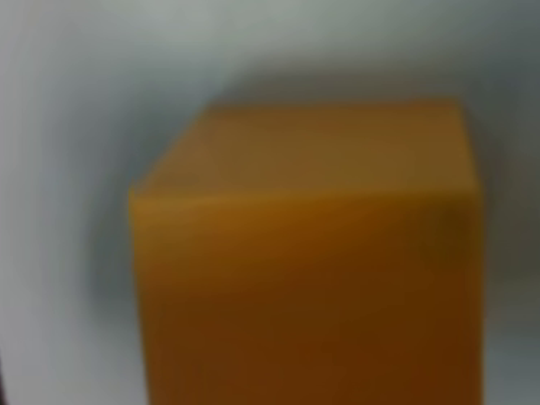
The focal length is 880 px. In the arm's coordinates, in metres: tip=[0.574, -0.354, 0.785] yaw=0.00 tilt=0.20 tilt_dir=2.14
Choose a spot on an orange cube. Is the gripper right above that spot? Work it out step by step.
Orange cube: at (312, 291)
Going straight down, the gripper lands at: (340, 365)
Gap right in the image ≈ -0.002 m
Gap up in the image ≈ 0.019 m
Image right, in the arm's axes = (cos(yaw), sin(yaw)) = (cos(0.00), sin(0.00)) = (1.000, 0.000)
Image up, in the arm's axes = (-sin(yaw), cos(yaw)) = (0.000, 1.000)
Move = gap right × image right + gap up × image up = -0.002 × (1.000, 0.000) + 0.019 × (0.000, 1.000) = (-0.002, 0.019) m
Target = tip + move = (0.574, -0.354) + (-0.002, 0.019) = (0.572, -0.335) m
Distance to move = √((-0.002)² + 0.019²) = 0.019 m
Lined up (within 0.02 m)? 0.019 < 0.02, so yes
